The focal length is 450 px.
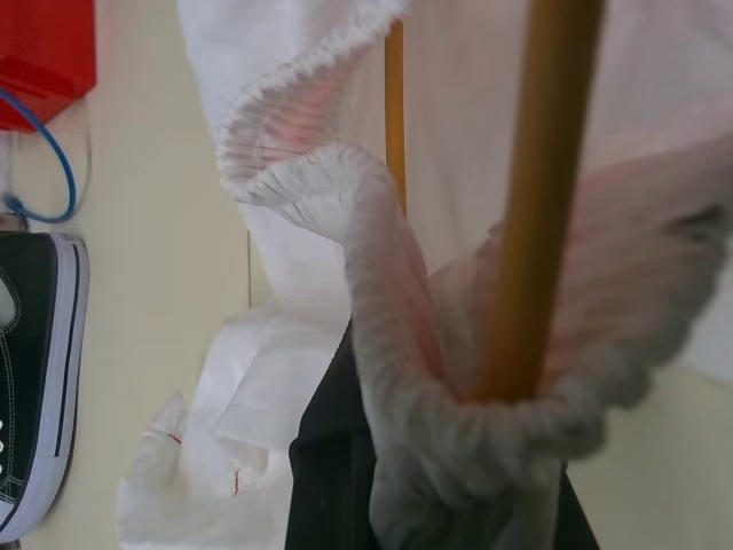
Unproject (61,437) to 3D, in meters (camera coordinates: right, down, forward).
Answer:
(-0.266, 0.139, 0.388)

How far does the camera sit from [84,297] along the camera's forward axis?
402 millimetres

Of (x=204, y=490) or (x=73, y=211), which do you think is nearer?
(x=204, y=490)

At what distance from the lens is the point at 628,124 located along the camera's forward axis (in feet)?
0.515

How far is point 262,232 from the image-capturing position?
0.744 feet

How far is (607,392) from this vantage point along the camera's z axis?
7.6cm

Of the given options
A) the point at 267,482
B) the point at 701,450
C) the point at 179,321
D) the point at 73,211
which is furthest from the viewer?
the point at 73,211

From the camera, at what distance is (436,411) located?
63 millimetres

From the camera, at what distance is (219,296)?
11.57 inches

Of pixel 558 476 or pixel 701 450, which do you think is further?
pixel 701 450

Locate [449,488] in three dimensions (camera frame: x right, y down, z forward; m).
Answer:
(0.011, 0.029, 0.061)

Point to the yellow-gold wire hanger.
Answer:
[538,194]

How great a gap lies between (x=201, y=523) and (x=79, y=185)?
1.164 ft

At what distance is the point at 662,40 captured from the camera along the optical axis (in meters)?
0.150

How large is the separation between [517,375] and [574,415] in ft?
0.035

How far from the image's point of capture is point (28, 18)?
37.6cm
